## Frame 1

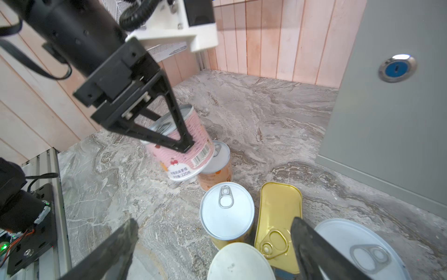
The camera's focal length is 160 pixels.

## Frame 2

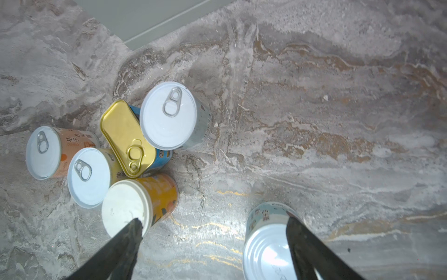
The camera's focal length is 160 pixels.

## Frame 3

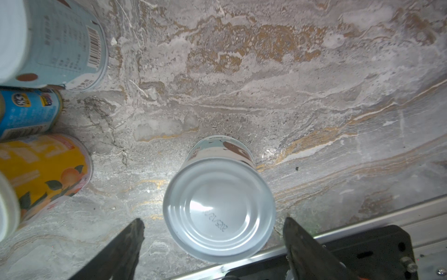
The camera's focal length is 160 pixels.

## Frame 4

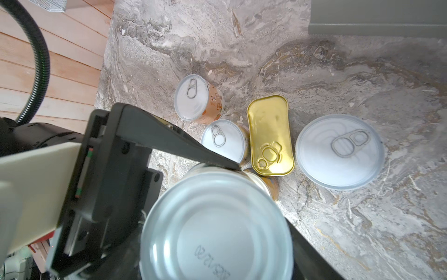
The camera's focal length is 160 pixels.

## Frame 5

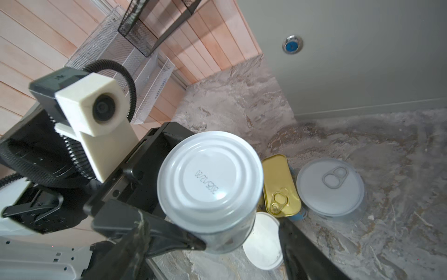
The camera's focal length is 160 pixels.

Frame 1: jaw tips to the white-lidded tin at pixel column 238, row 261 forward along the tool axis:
2.5 cm
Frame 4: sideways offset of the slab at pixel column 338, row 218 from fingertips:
Right: 17.1 cm
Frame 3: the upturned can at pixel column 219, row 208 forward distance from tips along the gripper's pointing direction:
1.0 cm
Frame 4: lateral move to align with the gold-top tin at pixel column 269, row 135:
Right: 8.0 cm
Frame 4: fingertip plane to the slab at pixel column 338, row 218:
7.7 cm
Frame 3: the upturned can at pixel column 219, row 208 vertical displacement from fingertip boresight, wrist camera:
Up: 0.3 cm
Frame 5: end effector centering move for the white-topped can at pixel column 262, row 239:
Right: 7.2 cm and down: 13.1 cm
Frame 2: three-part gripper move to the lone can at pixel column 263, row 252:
Right: 4.9 cm, down: 6.7 cm and forward: 2.2 cm
